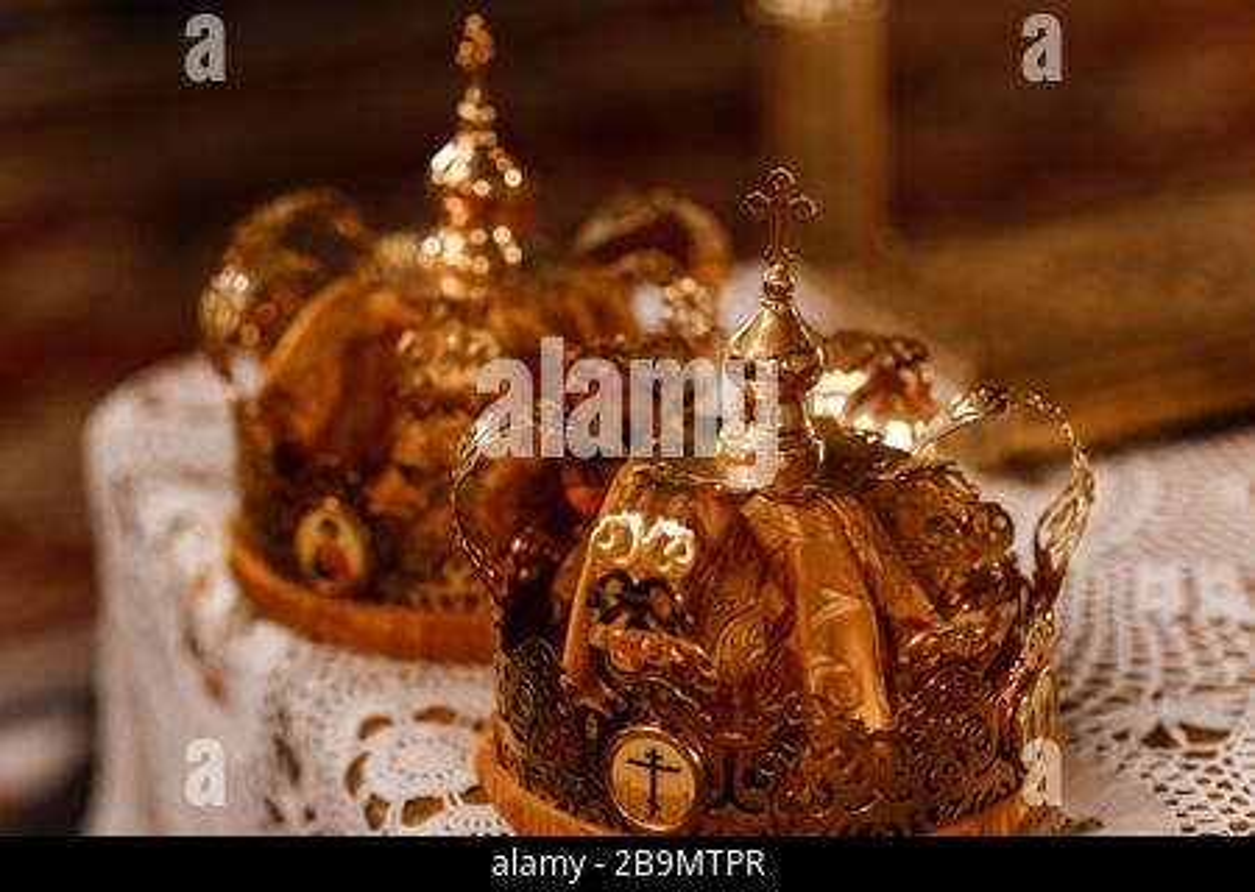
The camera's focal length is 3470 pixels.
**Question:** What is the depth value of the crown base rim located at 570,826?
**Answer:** That's 117.1 cm.

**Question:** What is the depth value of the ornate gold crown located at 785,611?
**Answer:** That's 114.2 cm.

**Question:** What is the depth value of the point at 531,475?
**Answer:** That's 125.1 cm.

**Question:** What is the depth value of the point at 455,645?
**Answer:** That's 133.2 cm.

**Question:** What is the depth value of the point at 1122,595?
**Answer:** That's 138.0 cm.

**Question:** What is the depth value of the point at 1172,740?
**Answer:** That's 124.7 cm.

